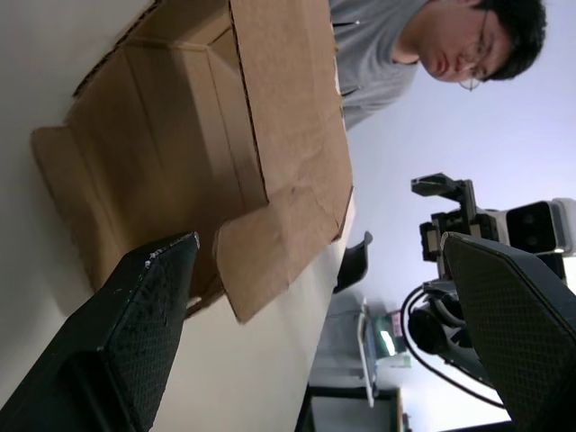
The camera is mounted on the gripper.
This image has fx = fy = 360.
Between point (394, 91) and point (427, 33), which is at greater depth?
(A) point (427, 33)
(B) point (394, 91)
B
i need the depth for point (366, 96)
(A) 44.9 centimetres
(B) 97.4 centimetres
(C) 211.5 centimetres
B
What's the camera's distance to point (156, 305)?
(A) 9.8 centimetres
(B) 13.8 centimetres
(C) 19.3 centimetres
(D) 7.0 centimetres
D
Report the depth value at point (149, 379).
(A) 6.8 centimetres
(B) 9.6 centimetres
A
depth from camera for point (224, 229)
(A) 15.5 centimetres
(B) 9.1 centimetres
B
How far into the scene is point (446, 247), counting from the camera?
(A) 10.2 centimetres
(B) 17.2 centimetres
A
